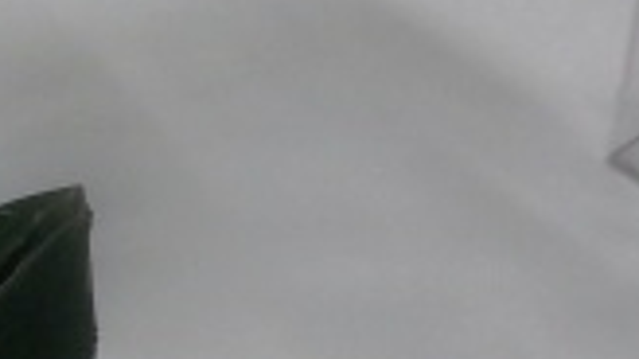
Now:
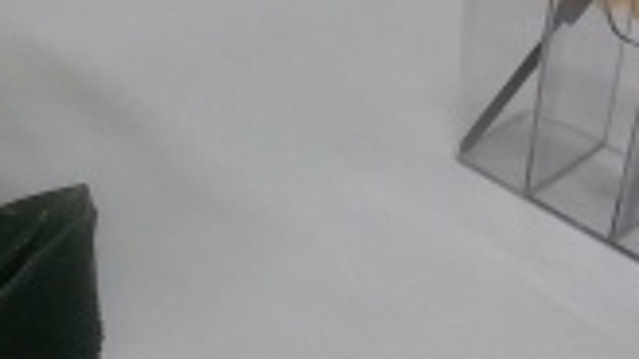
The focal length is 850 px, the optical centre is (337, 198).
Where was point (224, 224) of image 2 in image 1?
[358, 225]
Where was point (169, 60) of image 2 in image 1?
[291, 39]
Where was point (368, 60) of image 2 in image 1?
[502, 45]
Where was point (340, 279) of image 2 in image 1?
[487, 293]
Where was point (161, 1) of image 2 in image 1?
out of view
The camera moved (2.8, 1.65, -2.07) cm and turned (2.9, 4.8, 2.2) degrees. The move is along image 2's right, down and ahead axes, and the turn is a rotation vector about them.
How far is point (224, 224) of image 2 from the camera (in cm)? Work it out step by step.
Match in image 1: (358, 225)
Lens distortion: small
Corrected for the turn = (358, 225) rotated by (-2.9, -4.8, -2.2) degrees = (289, 269)
Shift in x = 289 - 224 = 65 px
Pixels from centre = 289 - 337 = -48 px
Depth = (focal length · move right - pixels from centre · move ahead) / shift = (850 · 2.8 - (-48) · (-2.07)) / 65 = (2380 - 99.36) / 65 = 2280.64 / 65 = 35.1 cm
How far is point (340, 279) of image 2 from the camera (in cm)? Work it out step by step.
Match in image 1: (487, 293)
Lens distortion: small
Corrected for the turn = (487, 293) rotated by (-2.9, -4.8, -2.2) degrees = (420, 331)
Shift in x = 420 - 340 = 80 px
Pixels from centre = 420 - 337 = 83 px
Depth = (focal length · move right - pixels from centre · move ahead) / shift = (850 · 2.8 - 83 · (-2.07)) / 80 = (2380 - (-171.81)) / 80 = 2551.81 / 80 = 31.9 cm
